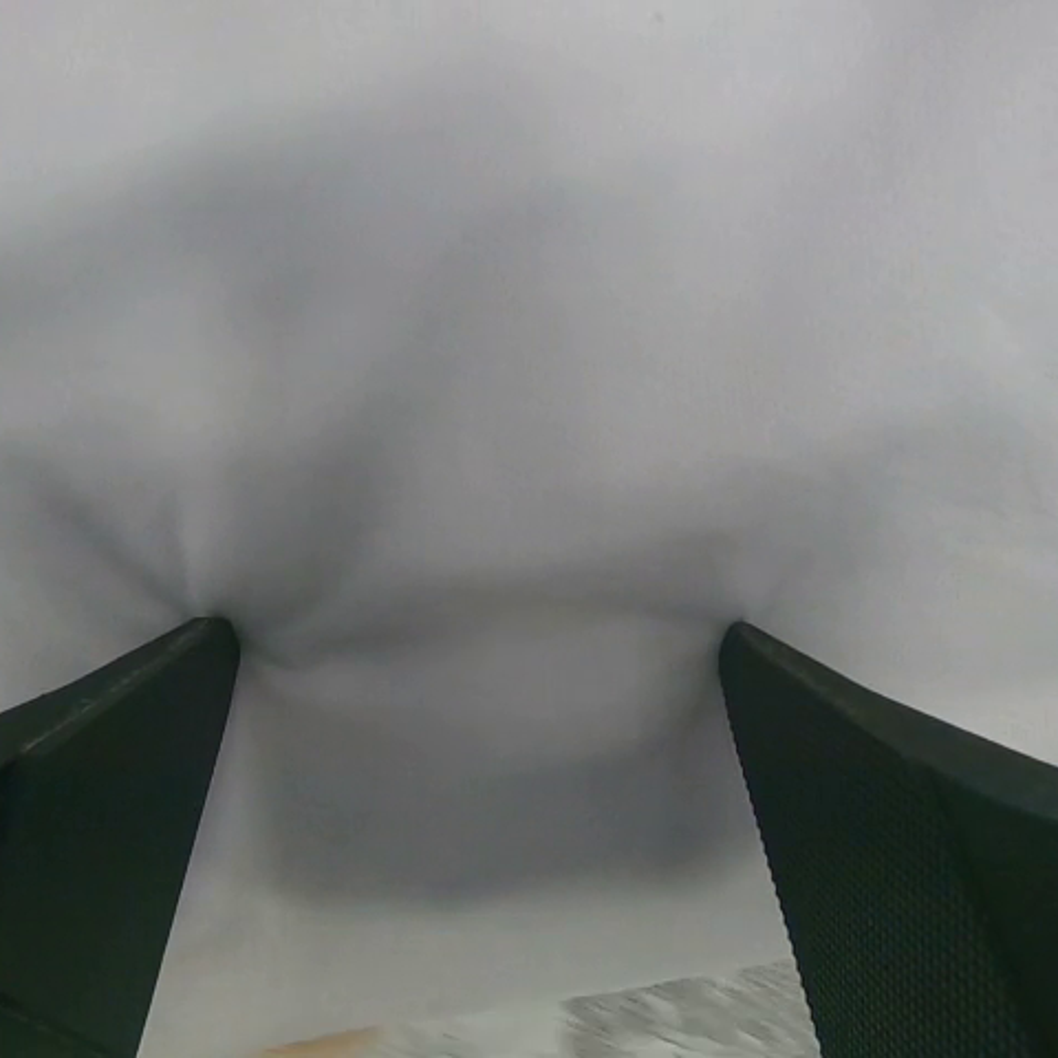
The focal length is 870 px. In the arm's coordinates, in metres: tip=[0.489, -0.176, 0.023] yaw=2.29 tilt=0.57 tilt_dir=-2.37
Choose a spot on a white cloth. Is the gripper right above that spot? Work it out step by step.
White cloth: at (483, 351)
Going straight down, the gripper lands at: (471, 635)
Offset right in the image ≈ 0.002 m
Offset up in the image ≈ 0.049 m
Image right, in the arm's axes = (cos(yaw), sin(yaw)) = (cos(2.29), sin(2.29)) = (-0.659, 0.752)
Image up, in the arm's axes = (-sin(yaw), cos(yaw)) = (-0.752, -0.659)
Move = offset right · image right + offset up · image up = 0.002 · (-0.659, 0.752) + 0.049 · (-0.752, -0.659) = (-0.038, -0.031) m
New position = tip + move = (0.489, -0.176) + (-0.038, -0.031) = (0.451, -0.207) m
Distance to move = √((-0.038)² + (-0.031)²) = 0.049 m
Lined up (within 0.02 m)? 0.049 ≥ 0.02, so no
